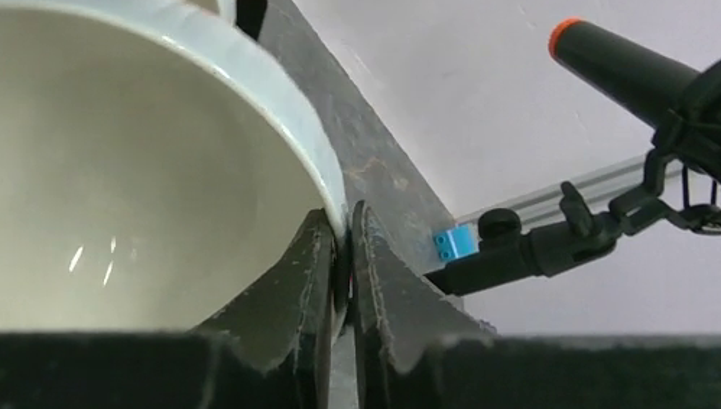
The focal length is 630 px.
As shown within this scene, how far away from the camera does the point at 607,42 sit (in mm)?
365

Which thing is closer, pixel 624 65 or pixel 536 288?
pixel 624 65

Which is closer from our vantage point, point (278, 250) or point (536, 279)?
point (278, 250)

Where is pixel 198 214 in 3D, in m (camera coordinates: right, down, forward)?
(-0.048, 0.003, 0.185)

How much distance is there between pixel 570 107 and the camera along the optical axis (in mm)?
657

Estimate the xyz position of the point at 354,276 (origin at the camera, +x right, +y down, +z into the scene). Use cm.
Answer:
(-0.1, 1.1, 10.1)

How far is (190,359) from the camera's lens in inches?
1.35

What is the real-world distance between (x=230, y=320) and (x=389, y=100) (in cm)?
58.9

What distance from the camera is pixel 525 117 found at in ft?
2.193

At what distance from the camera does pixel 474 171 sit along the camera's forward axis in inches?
28.72

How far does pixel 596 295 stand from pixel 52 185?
582mm

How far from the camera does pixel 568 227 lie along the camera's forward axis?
0.936ft

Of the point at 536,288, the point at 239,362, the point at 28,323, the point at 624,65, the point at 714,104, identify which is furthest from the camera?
the point at 536,288

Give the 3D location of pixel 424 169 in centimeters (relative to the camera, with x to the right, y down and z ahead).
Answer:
(7.4, -4.1, 73.0)

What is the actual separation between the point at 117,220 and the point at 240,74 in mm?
89

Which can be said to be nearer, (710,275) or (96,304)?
(96,304)

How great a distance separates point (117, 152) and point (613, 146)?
2.046ft

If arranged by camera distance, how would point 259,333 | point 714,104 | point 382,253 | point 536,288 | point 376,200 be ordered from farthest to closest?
1. point 536,288
2. point 376,200
3. point 714,104
4. point 382,253
5. point 259,333

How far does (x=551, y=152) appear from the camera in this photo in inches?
27.66

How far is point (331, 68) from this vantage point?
575 mm

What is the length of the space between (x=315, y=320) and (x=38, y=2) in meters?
0.085

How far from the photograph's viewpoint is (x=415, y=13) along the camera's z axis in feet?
1.918

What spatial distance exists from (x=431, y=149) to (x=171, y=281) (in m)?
0.545
